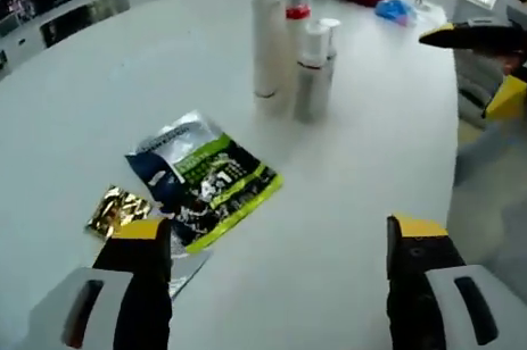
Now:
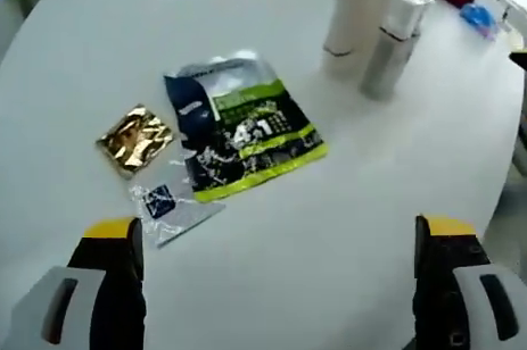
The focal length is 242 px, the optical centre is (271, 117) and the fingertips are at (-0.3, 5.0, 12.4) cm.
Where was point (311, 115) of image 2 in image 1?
[259, 155]
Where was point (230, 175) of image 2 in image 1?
[209, 224]
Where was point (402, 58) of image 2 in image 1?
[324, 81]
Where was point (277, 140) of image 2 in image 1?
[238, 185]
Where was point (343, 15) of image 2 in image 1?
[262, 61]
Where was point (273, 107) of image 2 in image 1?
[226, 158]
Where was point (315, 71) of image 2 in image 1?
[253, 114]
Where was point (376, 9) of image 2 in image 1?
[289, 47]
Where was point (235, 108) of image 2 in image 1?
[194, 169]
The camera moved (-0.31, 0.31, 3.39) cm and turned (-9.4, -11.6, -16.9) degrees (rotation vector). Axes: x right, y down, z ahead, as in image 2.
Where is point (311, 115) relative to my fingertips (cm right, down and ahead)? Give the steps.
In image 1: (259, 155)
Lens distortion: small
With the camera's turn undone = (259, 155) rotated by (9.4, 11.6, 16.9) degrees = (303, 118)
Shift in x = 303 - 311 = -8 px, too small to triangulate
Estimated depth ≈ 23.3 cm
Right of the camera = (x - centre x) × depth / focal length = (311 - 271) × 23.3 / 242 = 3.9 cm
Down from the camera = (y - centre y) × depth / focal length = (115 - 117) × 23.3 / 242 = -0.2 cm
Offset = (right, down, depth) - fingertips = (3.9, -0.2, 23.3) - (-0.3, 5.0, 12.4) = (4.2, -5.2, 10.9) cm
Between the fingers? no
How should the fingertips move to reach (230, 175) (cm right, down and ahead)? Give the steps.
In image 1: (209, 224)
Lens distortion: too large to triangulate
Estimated depth ≈ 18.4 cm
Right of the camera ≈ -3.2 cm
Down from the camera ≈ 4.6 cm
Offset = (right, down, depth) - fingertips = (-3.2, 4.6, 18.4) - (-0.3, 5.0, 12.4) = (-2.9, -0.4, 6.0) cm
Between the fingers? no
